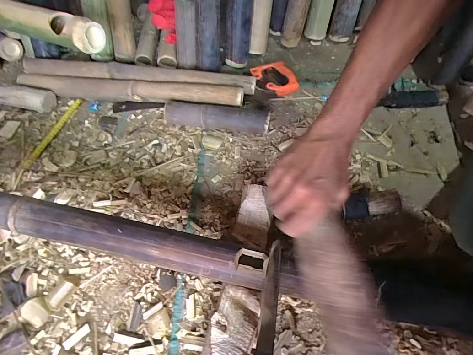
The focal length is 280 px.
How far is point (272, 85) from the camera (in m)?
0.767
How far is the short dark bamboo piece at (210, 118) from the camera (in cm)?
70.8
